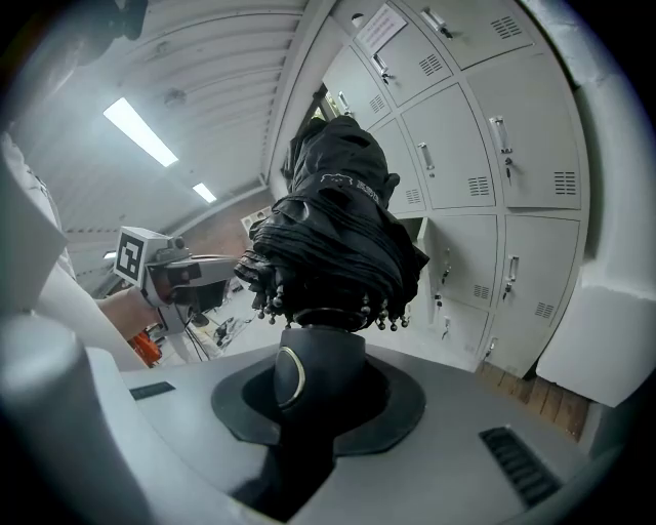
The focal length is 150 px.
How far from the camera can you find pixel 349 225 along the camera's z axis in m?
0.089

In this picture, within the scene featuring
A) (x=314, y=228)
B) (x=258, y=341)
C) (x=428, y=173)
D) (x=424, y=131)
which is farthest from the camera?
(x=258, y=341)

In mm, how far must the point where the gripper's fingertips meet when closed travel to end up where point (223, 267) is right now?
153

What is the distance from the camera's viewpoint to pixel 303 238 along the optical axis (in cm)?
8.3

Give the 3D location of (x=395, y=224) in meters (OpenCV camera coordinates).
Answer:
(0.044, -0.025, 0.095)

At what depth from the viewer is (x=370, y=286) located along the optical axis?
0.278 ft

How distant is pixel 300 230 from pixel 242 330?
295.0 centimetres

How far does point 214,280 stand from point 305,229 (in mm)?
170

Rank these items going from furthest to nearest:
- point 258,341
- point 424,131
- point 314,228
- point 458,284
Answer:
point 258,341 > point 458,284 > point 424,131 > point 314,228

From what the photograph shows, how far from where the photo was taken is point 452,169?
42.9 centimetres

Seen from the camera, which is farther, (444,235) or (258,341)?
(258,341)

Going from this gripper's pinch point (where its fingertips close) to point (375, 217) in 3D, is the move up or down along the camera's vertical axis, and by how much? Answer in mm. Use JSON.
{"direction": "up", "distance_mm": 81}

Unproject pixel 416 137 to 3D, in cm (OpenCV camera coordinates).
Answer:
(35.8, -49.8, 46.9)

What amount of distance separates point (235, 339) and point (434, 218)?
2.907 meters

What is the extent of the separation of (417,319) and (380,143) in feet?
3.881

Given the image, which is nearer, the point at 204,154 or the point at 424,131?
the point at 424,131

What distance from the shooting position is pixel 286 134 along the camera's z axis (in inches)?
98.19

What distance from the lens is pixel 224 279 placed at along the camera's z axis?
183 mm

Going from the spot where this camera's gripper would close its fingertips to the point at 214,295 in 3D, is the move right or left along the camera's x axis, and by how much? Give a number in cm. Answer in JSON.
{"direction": "left", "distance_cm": 16.5}

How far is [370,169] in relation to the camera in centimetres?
10.3

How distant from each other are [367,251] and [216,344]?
305.2 cm

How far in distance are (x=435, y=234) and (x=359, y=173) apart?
729 millimetres

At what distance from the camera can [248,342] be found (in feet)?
6.705

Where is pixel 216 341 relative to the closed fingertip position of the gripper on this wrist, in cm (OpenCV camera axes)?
(-186.6, 130.1, 202.0)

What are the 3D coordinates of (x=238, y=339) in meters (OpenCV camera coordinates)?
(-1.434, 1.254, 2.145)

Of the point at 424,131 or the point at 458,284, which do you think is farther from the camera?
the point at 458,284

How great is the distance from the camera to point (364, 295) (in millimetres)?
85
